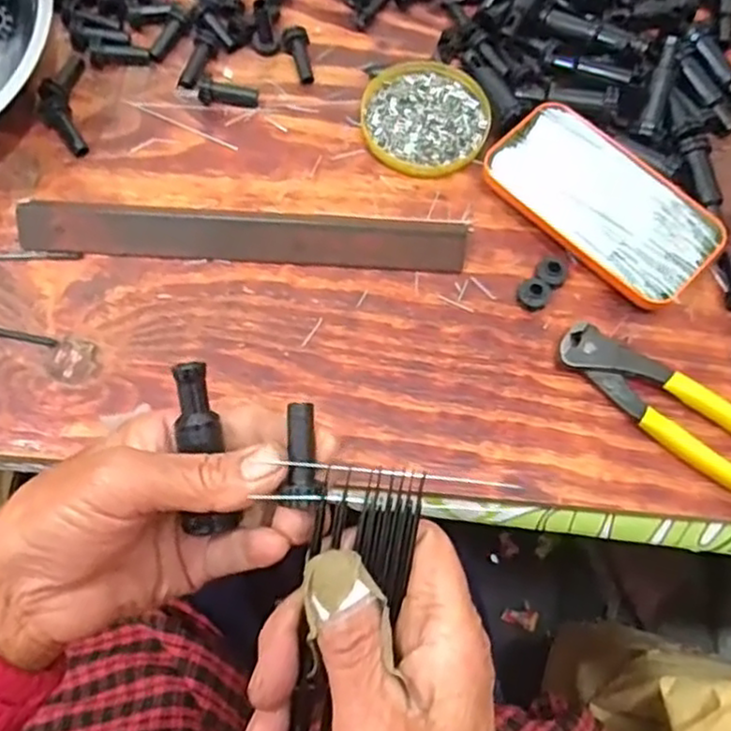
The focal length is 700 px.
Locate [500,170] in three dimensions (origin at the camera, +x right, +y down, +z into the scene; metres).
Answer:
(0.086, -0.125, 0.449)

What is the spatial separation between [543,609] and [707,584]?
0.818 feet

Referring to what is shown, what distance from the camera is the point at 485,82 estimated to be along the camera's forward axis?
473 millimetres

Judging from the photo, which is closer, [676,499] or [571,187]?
[676,499]

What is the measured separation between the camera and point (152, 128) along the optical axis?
465 mm

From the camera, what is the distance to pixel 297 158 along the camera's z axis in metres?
0.46

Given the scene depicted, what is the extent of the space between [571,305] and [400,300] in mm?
104

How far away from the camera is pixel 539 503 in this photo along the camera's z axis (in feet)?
1.28

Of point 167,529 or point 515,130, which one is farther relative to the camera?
point 515,130

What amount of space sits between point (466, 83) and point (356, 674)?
38.8 cm

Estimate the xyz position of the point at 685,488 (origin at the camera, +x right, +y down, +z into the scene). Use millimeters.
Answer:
(178, 68, 392)

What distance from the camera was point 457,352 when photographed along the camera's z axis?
0.41m

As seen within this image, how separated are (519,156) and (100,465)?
328mm

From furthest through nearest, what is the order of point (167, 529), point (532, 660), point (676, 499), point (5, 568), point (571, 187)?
point (532, 660) → point (571, 187) → point (676, 499) → point (167, 529) → point (5, 568)

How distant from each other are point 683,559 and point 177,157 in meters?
0.97

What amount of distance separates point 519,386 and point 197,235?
0.21 m

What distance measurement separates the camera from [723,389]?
16.24 inches

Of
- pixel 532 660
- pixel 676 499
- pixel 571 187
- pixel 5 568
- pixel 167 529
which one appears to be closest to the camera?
pixel 5 568

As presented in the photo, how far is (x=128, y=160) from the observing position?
456mm

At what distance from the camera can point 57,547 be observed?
0.24m

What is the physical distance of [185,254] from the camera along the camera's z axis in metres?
0.43

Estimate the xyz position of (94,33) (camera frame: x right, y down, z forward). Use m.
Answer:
(-0.182, -0.223, 0.472)

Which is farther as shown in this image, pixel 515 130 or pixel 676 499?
pixel 515 130
